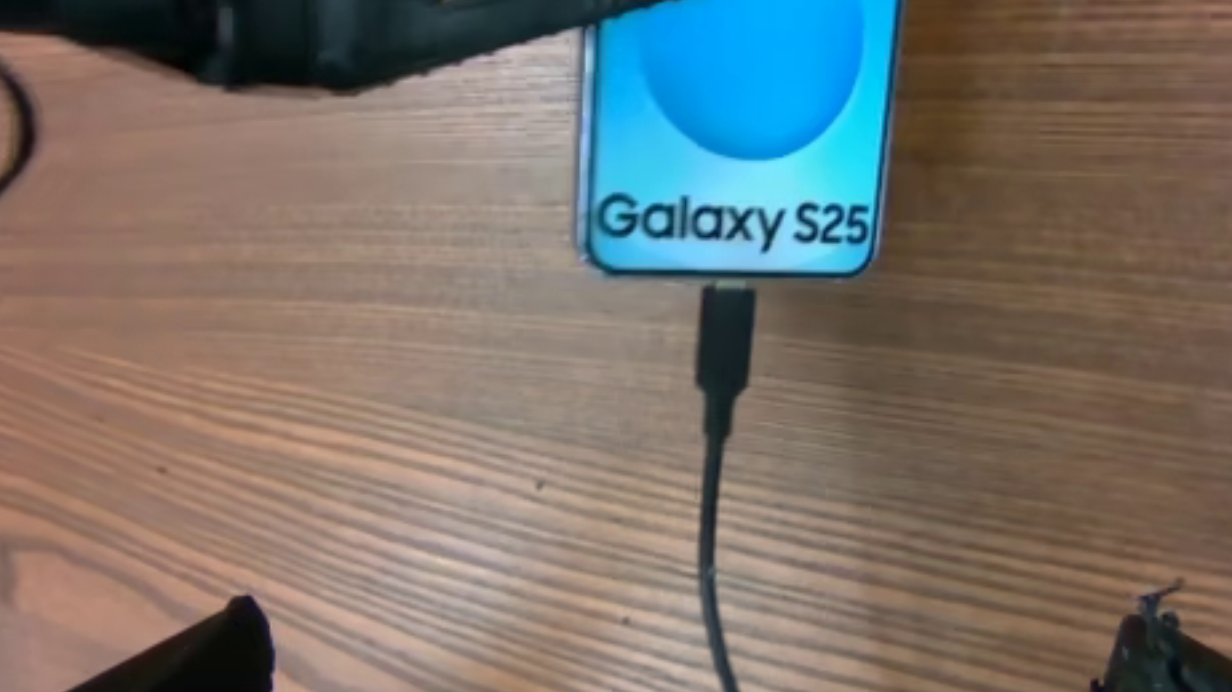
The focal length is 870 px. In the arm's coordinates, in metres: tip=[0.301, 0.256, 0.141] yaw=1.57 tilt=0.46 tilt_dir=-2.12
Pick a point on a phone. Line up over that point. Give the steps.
Phone: at (736, 108)
Spot straight below the gripper: (916, 368)
Gap right in the picture ≈ -0.029 m
Gap up in the picture ≈ 0.064 m
Picture right, in the arm's axes = (cos(yaw), sin(yaw)) = (cos(1.57), sin(1.57)) = (0.001, 1.000)
Picture up, in the arm's axes = (-sin(yaw), cos(yaw)) = (-1.000, 0.001)
Move = gap right × picture right + gap up × picture up = -0.029 × (0.001, 1.000) + 0.064 × (-1.000, 0.001) = (-0.064, -0.029) m
Goal = tip + move = (0.301, 0.256) + (-0.064, -0.029) = (0.237, 0.227) m
Distance to move = √((-0.064)² + (-0.029)²) = 0.070 m
Already lined up (within 0.02 m)? 0.070 ≥ 0.02, so no
